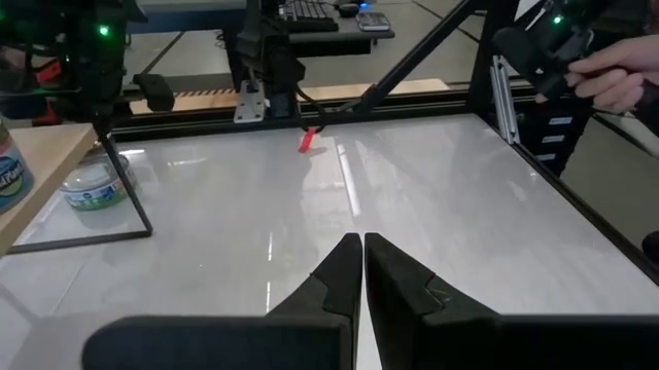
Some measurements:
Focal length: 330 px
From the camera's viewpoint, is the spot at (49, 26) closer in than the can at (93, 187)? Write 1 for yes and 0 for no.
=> 1
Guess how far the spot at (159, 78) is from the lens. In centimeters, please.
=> 48.7
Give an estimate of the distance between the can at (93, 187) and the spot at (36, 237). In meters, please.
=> 0.081
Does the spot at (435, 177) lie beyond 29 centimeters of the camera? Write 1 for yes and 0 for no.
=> 1
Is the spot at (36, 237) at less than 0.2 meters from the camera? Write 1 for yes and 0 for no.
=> 0
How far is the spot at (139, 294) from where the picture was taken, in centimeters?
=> 33.0
